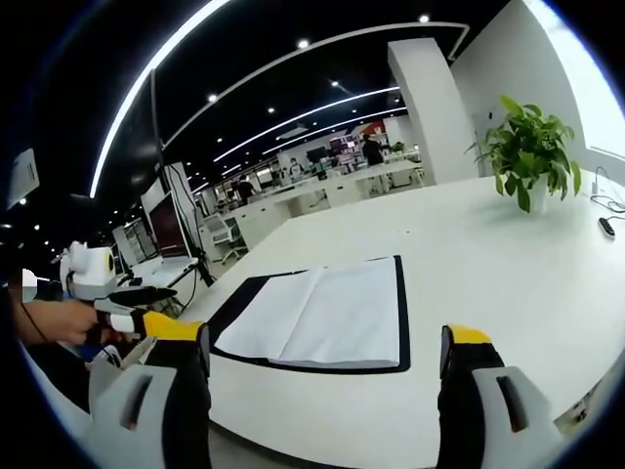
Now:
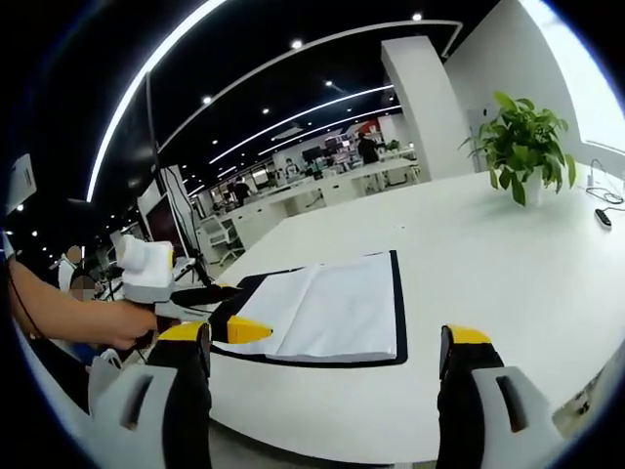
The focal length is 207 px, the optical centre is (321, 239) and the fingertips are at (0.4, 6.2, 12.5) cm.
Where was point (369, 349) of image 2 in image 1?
[372, 356]
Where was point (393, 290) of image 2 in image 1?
[396, 296]
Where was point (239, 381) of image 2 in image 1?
[241, 384]
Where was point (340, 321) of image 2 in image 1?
[343, 327]
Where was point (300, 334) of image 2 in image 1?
[303, 339]
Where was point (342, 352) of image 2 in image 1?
[345, 358]
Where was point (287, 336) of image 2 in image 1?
[290, 341]
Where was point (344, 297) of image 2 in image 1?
[347, 302]
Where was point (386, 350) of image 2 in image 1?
[389, 357]
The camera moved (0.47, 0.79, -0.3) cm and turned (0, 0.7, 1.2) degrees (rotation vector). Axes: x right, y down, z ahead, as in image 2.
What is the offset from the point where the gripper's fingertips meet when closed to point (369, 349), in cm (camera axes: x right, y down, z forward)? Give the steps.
In image 1: (372, 356)
Lens distortion: too large to triangulate
Depth by eye ≈ 24.7 cm
Right of the camera ≈ 6.6 cm
Down from the camera ≈ 14.9 cm
From the fingertips = (right, down, depth) - fingertips = (6.6, 14.9, 24.7) - (0.4, 6.2, 12.5) = (6.2, 8.7, 12.2) cm
Between the fingers? no
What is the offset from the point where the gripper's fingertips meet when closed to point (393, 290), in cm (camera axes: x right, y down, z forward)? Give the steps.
In image 1: (396, 296)
Lens distortion: small
With the camera's turn undone = (396, 296) rotated by (0, -0.7, -1.2) degrees = (394, 294)
Disparity in y = 294 - 290 = 4 px, too small to triangulate
Depth by eye ≈ 35.1 cm
Right of the camera ≈ 13.0 cm
Down from the camera ≈ 9.3 cm
From the fingertips = (right, down, depth) - fingertips = (13.0, 9.3, 35.1) - (0.4, 6.2, 12.5) = (12.6, 3.1, 22.6) cm
Between the fingers? no
